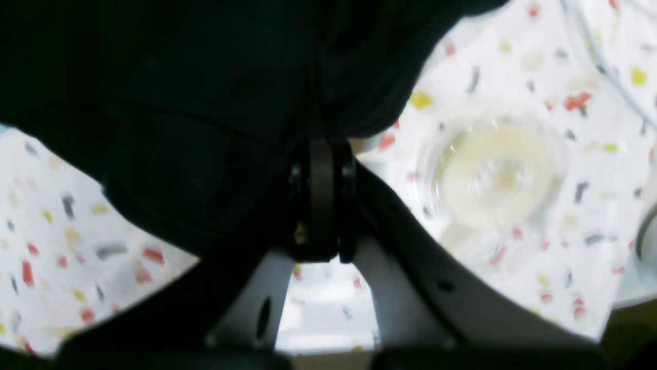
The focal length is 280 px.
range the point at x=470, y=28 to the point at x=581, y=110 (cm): 8.2
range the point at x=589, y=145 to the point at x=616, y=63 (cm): 4.6
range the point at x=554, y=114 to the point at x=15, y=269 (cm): 33.8
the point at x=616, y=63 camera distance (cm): 15.3
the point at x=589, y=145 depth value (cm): 16.5
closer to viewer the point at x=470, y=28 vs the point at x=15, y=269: point at x=470, y=28
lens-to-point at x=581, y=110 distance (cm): 15.9
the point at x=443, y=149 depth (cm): 16.2
